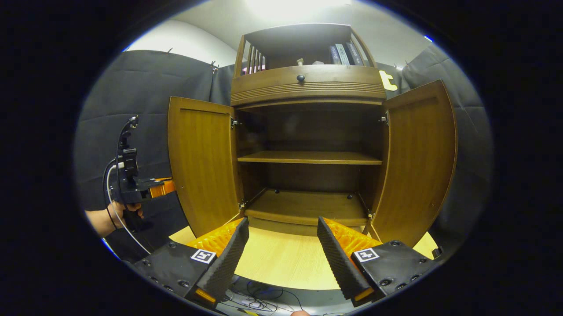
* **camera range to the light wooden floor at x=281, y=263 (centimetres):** 35.7
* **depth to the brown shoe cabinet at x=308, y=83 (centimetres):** 38.7
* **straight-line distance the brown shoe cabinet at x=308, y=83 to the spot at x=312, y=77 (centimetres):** 3.4
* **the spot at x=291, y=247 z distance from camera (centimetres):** 44.4
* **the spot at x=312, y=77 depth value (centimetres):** 37.9
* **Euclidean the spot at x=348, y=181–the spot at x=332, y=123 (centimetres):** 38.0
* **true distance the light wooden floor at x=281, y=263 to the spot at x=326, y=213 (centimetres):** 30.4
